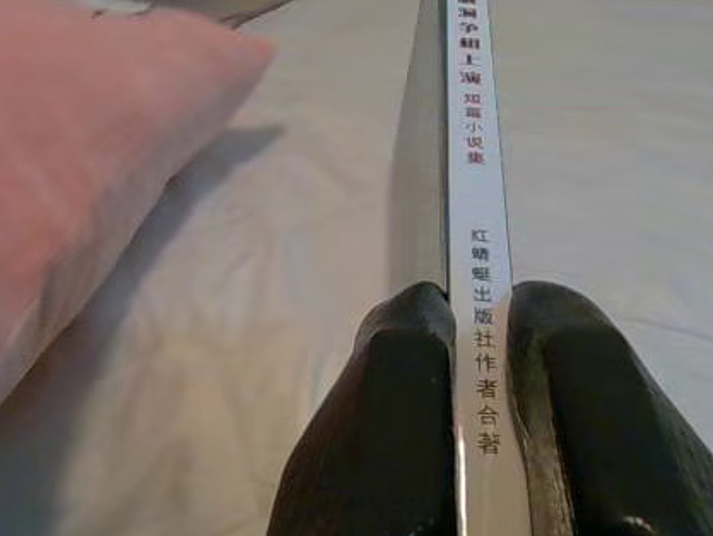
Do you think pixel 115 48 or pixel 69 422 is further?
pixel 115 48

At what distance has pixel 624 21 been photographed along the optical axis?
2.762 ft

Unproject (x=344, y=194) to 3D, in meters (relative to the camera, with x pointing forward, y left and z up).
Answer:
(0.506, 0.008, 0.053)

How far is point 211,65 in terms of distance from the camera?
0.465m

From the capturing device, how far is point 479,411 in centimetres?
8.3

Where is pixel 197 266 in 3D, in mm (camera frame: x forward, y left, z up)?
(436, 96, 1)

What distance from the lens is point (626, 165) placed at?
53.5cm

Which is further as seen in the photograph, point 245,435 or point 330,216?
point 330,216

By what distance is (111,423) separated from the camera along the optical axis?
1.135ft

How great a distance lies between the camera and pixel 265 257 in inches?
17.36

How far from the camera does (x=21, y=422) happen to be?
0.349 meters

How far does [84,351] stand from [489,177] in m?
0.317

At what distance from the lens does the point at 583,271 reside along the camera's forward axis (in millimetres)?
423

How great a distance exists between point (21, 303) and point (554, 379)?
0.943ft

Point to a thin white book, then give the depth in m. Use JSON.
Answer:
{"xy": [472, 160], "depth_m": 0.114}

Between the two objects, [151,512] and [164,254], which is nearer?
[151,512]

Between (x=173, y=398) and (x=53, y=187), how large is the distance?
0.378 ft
